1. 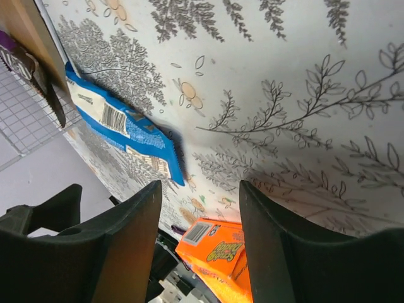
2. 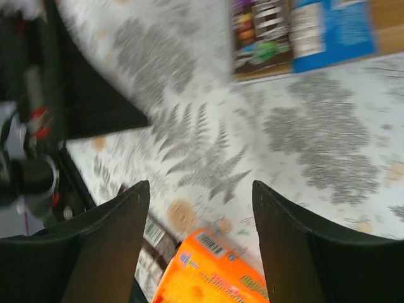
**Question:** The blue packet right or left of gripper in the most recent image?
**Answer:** right

